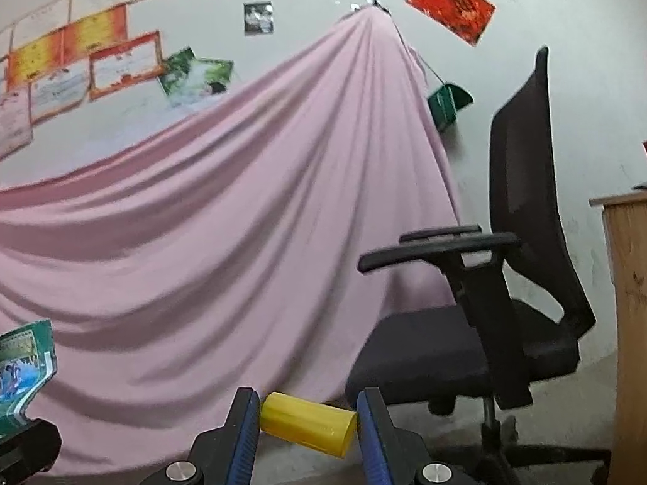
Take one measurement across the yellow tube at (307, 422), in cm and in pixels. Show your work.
True size: about 1.4 cm
Endpoints: (302, 446), (313, 402)
Size in the image = sqrt((313 - 302)^2 + (446 - 402)^2) = 45 px
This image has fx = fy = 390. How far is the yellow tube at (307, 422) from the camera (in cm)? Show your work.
Depth = focal length * true size / size in the image = 390 * 1.4 / 45 = 12.1 cm
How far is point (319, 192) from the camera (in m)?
1.083
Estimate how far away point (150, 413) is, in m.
1.044
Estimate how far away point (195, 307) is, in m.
1.057
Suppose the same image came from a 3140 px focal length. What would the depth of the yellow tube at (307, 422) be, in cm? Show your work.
Depth = focal length * true size / size in the image = 3140 * 1.4 / 45 = 97.7 cm
